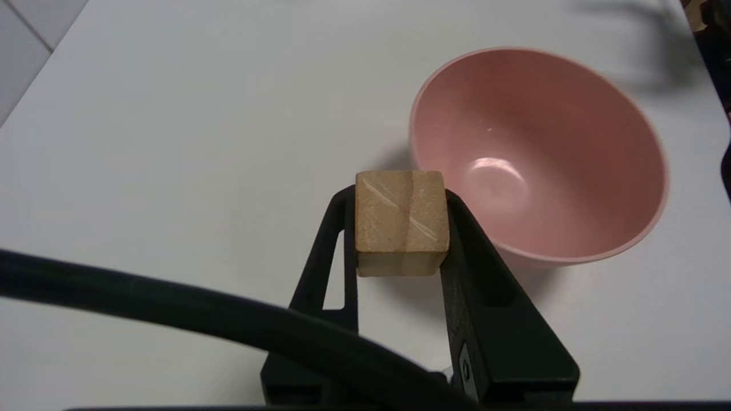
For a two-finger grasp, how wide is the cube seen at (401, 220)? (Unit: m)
Around 0.032 meters

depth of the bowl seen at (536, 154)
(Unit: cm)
Around 27.6 centimeters

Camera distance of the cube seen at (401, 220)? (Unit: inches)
Around 4.9 inches

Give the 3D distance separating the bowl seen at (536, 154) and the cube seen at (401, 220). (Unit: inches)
Around 7.7 inches

